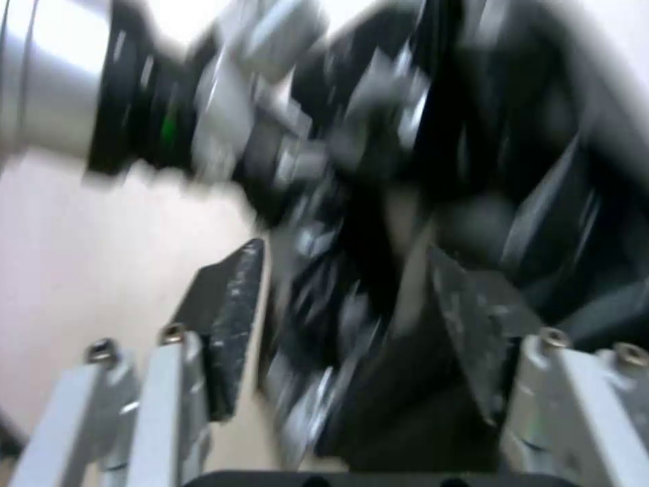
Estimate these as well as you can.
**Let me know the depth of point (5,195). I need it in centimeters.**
About 61.9 centimeters

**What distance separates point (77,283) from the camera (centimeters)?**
About 55.4 centimeters

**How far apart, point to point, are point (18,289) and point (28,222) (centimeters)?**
About 13.7 centimeters

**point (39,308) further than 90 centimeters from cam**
No

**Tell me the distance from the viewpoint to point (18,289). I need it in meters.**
About 0.659 meters

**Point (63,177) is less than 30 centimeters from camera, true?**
No

